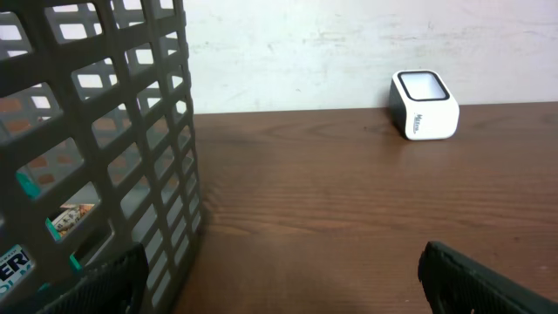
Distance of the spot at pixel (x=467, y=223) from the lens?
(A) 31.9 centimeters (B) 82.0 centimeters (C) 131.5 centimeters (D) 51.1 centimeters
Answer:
A
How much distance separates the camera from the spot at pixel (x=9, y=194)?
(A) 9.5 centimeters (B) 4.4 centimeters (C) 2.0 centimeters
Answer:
A
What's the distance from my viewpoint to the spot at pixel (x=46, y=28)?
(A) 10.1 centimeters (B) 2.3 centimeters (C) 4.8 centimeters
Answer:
A
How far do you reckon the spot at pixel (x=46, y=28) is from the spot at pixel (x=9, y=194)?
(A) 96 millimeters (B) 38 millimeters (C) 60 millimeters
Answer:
C
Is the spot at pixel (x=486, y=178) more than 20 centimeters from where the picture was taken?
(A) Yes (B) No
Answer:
A
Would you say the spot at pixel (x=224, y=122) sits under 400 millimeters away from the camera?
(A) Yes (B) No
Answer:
B
